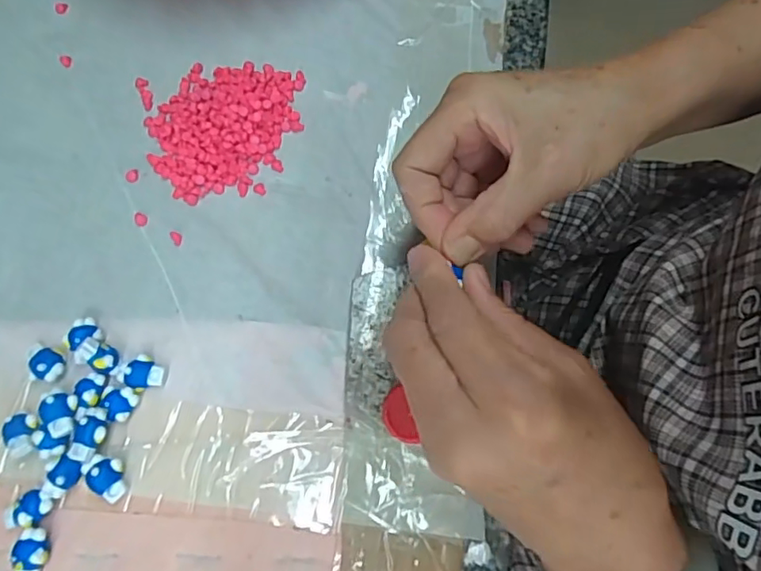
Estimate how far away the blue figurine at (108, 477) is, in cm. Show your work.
Endpoints: (108, 456), (108, 503)
True size ~ 2.2 cm
Apparent size = 503 - 456 = 47 px
Focal length ~ 550 px
Depth = focal length * true size / apparent size = 550 * 2.2 / 47 = 25.7 cm
